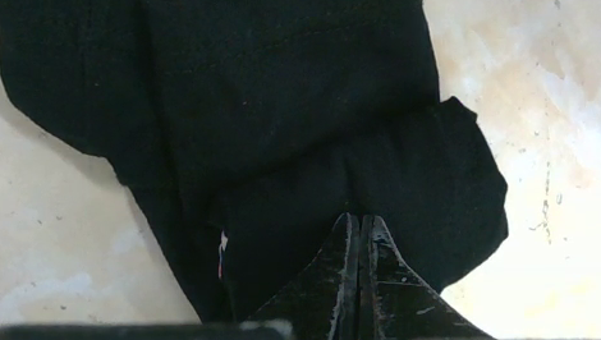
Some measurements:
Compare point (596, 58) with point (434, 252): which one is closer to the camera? point (434, 252)
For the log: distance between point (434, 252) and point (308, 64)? ~6 centimetres
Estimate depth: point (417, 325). ~8 centimetres
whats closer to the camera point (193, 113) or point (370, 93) point (193, 113)
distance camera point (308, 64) ~15 centimetres
